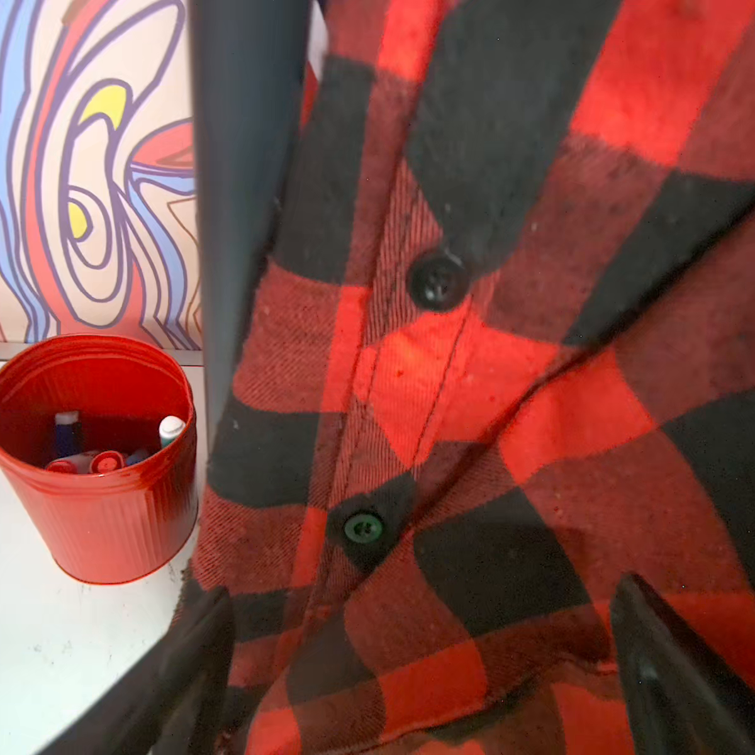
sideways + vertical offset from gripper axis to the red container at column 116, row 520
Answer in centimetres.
left by 18.1cm and down by 10.9cm
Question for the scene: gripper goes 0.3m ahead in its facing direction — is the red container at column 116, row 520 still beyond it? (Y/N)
N
